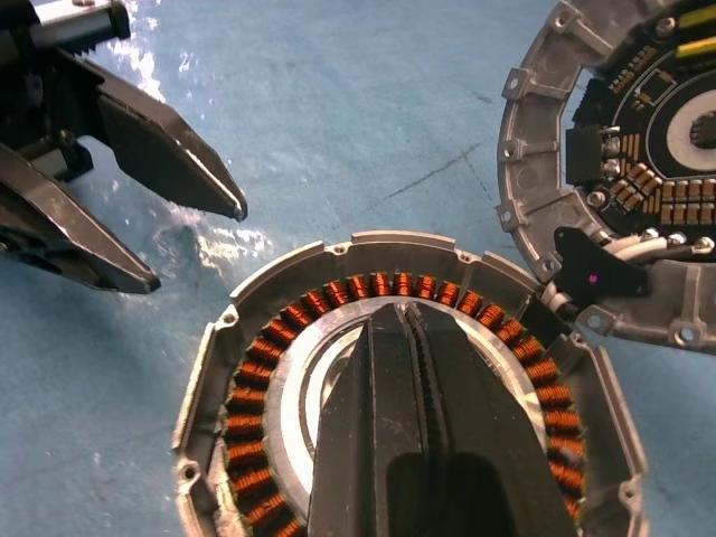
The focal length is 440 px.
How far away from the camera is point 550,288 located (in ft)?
0.367

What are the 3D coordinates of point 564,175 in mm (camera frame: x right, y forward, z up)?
(55, 115, 25)

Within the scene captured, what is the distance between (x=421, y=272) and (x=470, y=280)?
1.4 cm

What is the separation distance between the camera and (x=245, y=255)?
164 millimetres

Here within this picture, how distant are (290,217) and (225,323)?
0.249ft

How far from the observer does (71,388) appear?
0.444ft

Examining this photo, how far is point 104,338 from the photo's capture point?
0.146 meters

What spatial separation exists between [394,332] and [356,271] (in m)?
0.046

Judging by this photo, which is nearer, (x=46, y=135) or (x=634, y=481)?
(x=634, y=481)

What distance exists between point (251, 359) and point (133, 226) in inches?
3.91

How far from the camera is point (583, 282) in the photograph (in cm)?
10.6

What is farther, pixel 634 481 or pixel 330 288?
pixel 330 288

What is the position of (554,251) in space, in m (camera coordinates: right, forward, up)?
(0.052, 0.114, 0.005)

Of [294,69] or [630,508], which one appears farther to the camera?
[294,69]

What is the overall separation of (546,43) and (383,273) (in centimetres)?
7.4

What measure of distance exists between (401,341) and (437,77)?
8.57 inches

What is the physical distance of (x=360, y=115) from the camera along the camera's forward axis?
0.737ft

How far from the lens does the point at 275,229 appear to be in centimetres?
17.2

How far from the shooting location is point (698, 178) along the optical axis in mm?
91

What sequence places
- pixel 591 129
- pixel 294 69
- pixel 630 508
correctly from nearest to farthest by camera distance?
pixel 630 508 → pixel 591 129 → pixel 294 69

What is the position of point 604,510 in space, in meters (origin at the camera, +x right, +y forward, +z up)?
(0.051, 0.089, -0.049)

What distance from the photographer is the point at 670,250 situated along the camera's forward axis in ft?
0.310

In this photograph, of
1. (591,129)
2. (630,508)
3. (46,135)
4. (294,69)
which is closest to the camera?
(630,508)
